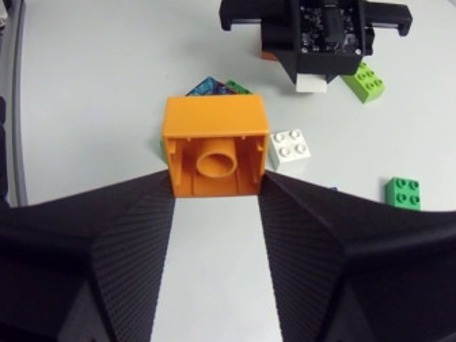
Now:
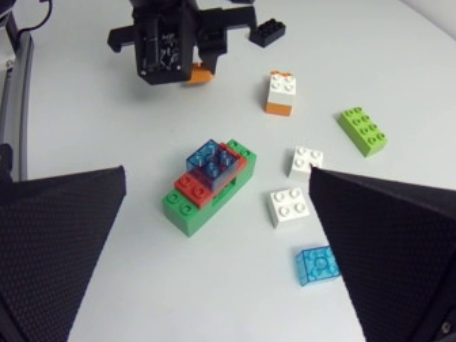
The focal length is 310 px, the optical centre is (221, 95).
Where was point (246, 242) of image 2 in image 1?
hidden
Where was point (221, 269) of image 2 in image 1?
[222, 213]
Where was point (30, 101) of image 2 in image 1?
[23, 58]
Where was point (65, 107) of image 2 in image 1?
[59, 61]
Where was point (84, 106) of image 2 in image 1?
[78, 58]
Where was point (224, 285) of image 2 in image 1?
[225, 230]
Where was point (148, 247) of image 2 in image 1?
hidden
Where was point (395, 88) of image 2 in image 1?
[390, 41]
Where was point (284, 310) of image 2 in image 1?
hidden
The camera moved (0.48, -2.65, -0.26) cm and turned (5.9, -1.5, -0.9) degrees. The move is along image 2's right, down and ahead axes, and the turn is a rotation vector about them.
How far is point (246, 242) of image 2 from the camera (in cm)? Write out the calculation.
Same point in image 1: hidden, so can't triangulate
Depth by eye ≈ 26.2 cm
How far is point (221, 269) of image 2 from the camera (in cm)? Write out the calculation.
Same point in image 1: (222, 213)
Lens distortion: too large to triangulate
Depth by eye ≈ 24.2 cm
